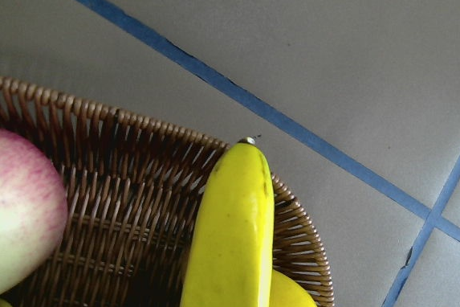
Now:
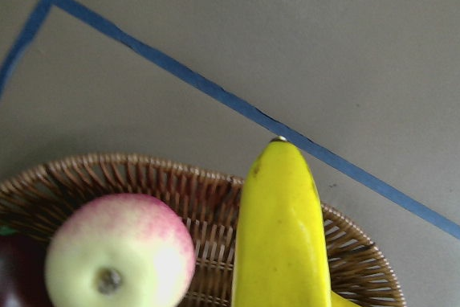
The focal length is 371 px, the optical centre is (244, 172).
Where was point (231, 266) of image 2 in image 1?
[129, 227]
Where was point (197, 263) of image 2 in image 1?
[85, 221]
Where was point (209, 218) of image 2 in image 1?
[100, 167]
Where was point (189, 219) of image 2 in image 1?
[74, 168]
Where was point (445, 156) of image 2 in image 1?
[385, 109]
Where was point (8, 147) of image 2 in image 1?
out of view
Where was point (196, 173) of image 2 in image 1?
[69, 103]
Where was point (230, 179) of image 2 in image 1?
[115, 112]
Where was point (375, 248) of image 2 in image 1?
[296, 204]
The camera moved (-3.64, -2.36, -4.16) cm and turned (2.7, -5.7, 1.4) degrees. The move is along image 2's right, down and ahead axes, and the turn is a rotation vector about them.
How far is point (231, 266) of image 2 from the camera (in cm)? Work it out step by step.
In image 1: (129, 227)
Lens distortion: small
With the camera's turn undone = (129, 227) rotated by (-2.7, 5.7, -1.4) degrees = (169, 246)
Shift in x = 169 − 231 = -62 px
Pixels from centre = 169 − 244 = -75 px
Depth = (focal length × move right − pixels from centre × move ahead) / shift = (371 × (-3.64) − (-75) × (-4.16)) / (-62) = (-1350.44 − 312) / (-62) = -1662.44 / (-62) = 26.8 cm
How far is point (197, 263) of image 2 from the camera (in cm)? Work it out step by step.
In image 1: (85, 221)
Lens distortion: small
With the camera's turn undone = (85, 221) rotated by (-2.7, 5.7, -1.4) degrees = (127, 240)
Shift in x = 127 − 197 = -70 px
Pixels from centre = 127 − 244 = -117 px
Depth = (focal length × move right − pixels from centre × move ahead) / shift = (371 × (-3.64) − (-117) × (-4.16)) / (-70) = (-1350.44 − 486.72) / (-70) = -1837.16 / (-70) = 26.2 cm
